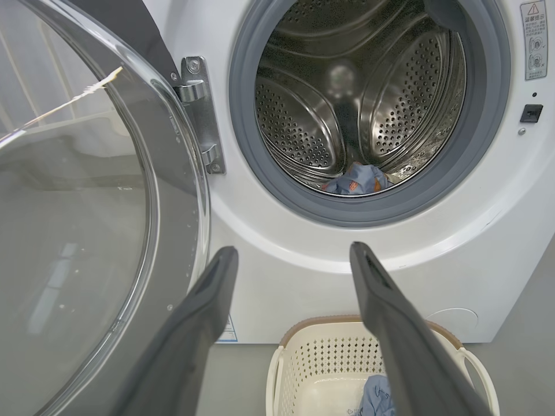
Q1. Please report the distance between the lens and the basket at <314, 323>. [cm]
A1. 48.4 cm or so.

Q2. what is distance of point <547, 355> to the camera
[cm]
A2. Looks like 51.4 cm.

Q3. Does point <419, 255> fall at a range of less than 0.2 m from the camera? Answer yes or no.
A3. No

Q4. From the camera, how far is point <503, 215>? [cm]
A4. 37.7 cm from the camera.

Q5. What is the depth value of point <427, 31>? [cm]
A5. 55.4 cm or so.

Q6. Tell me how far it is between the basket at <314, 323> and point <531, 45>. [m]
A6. They're about 0.484 m apart.

